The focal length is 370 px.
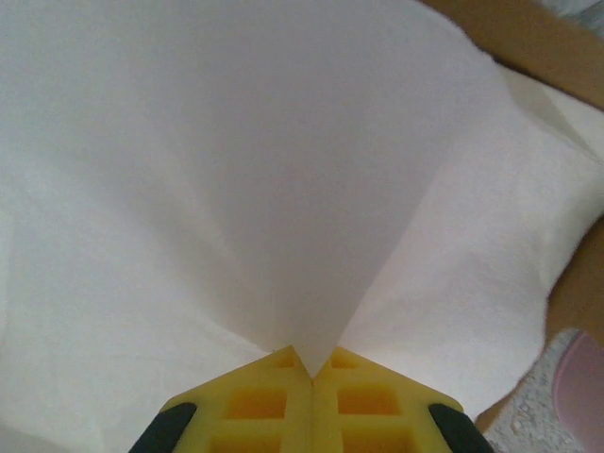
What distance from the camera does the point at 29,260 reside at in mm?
123

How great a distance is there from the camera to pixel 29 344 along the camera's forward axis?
13.7 cm

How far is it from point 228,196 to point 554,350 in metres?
0.161

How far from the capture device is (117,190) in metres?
0.116

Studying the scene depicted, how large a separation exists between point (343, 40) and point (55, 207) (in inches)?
4.00

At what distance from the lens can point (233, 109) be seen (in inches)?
4.39

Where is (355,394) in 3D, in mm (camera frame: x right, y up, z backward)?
(9, -32, -70)

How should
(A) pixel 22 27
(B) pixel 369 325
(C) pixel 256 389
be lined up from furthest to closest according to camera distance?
1. (B) pixel 369 325
2. (A) pixel 22 27
3. (C) pixel 256 389

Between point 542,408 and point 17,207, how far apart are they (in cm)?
23.6

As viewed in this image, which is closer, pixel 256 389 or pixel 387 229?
pixel 256 389

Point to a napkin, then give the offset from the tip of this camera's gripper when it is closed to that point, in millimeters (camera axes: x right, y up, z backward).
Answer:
(282, 170), offset (-9, 53, -24)

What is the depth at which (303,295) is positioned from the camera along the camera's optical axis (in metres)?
0.121

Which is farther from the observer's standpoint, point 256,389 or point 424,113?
point 424,113

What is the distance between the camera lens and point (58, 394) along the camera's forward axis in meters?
0.147

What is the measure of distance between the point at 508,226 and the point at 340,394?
9.2 cm

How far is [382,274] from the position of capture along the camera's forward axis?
120mm

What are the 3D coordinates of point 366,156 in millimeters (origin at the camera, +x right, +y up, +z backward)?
(18, 22, -114)

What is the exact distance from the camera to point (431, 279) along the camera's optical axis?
0.125m
